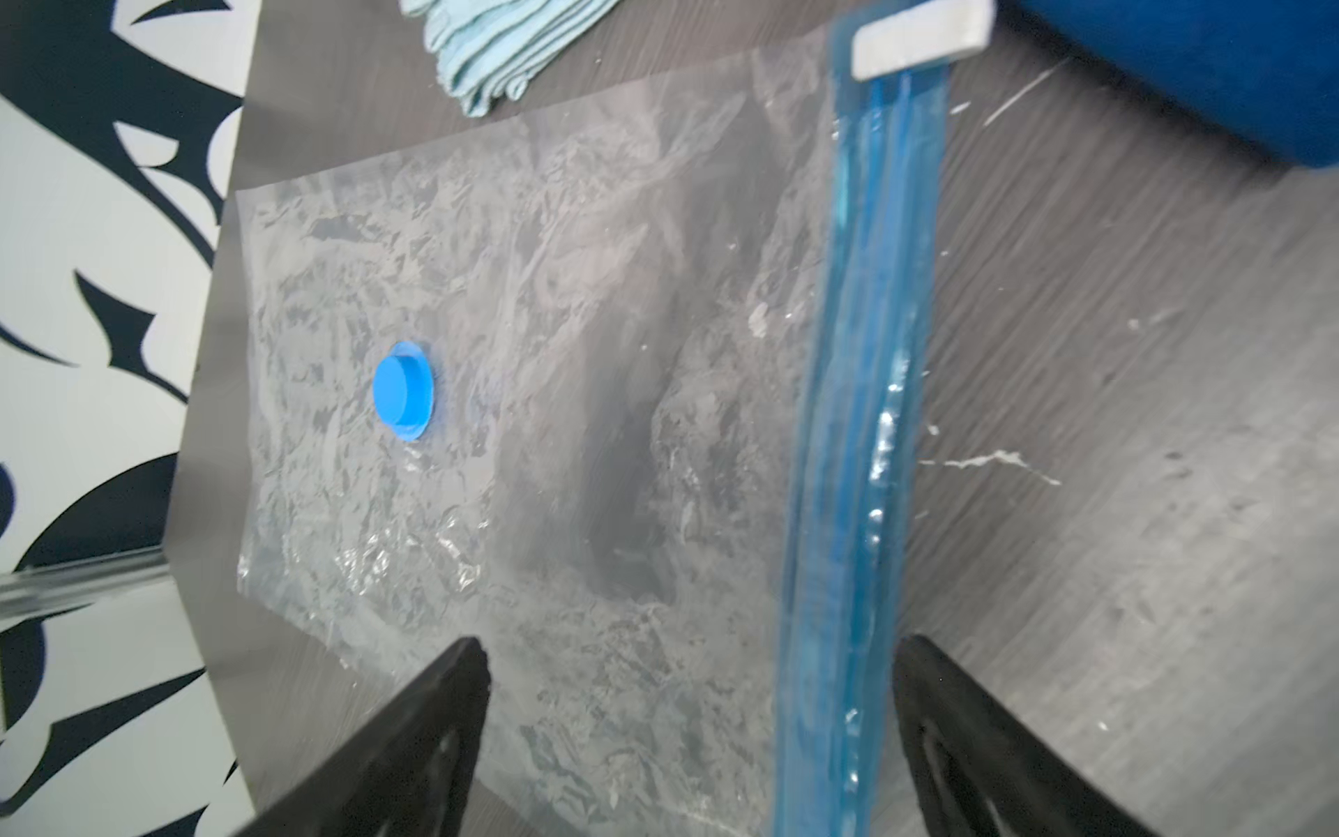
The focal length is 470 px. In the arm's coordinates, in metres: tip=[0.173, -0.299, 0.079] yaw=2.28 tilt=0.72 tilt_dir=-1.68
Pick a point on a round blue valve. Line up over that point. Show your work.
Round blue valve: pixel (402, 385)
Going straight down, the gripper lands at: (791, 570)
Offset right in the picture: about -0.206 m
Offset up in the picture: about 0.065 m
Picture right, in the arm's axes = (cos(yaw), sin(yaw)) = (cos(2.28), sin(2.28)) = (-0.651, 0.759)
Picture up, in the arm's axes = (-sin(yaw), cos(yaw)) = (-0.759, -0.651)
Move = offset right * picture right + offset up * picture up = -0.206 * (-0.651, 0.759) + 0.065 * (-0.759, -0.651) = (0.085, -0.199) m
Target = tip + move = (0.173, -0.299) + (0.085, -0.199) = (0.258, -0.498) m
Length of the move = sqrt(0.085^2 + (-0.199)^2) = 0.216 m
Lined up to begin with (within 0.02 m)? 0.216 >= 0.02, so no
